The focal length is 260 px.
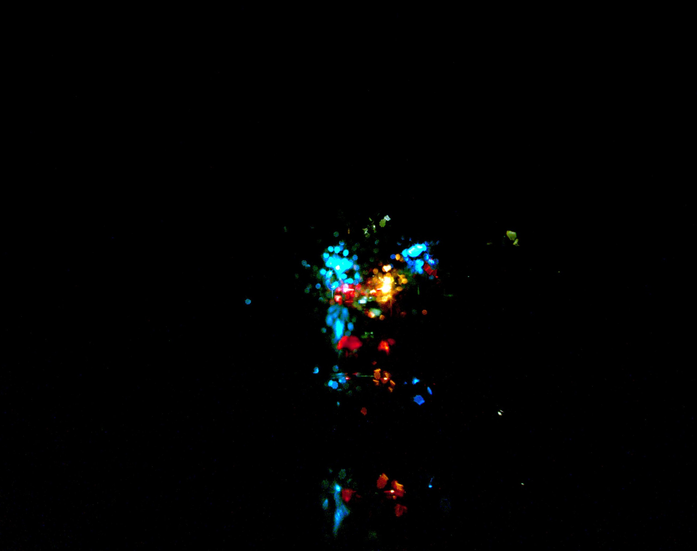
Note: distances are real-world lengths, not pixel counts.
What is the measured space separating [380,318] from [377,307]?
1.27 feet

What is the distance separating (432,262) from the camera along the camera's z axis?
1839 inches

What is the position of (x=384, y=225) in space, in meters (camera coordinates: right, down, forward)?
(4.87, -7.56, 41.39)

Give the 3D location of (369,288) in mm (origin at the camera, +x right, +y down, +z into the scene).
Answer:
(574, 499, 9270)

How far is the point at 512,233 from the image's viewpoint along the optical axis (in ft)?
21.4

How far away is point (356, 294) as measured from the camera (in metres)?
9.28

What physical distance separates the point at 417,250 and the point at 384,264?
17.7ft

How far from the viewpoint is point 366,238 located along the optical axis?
41.6m

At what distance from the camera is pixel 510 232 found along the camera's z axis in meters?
6.45

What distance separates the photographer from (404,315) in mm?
9207

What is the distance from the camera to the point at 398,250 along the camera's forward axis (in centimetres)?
4060

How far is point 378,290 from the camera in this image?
924 centimetres

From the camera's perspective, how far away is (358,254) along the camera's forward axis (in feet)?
137

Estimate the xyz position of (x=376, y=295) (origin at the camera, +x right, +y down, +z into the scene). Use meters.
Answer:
(0.81, 0.73, 9.17)

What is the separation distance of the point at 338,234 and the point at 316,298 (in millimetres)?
25863
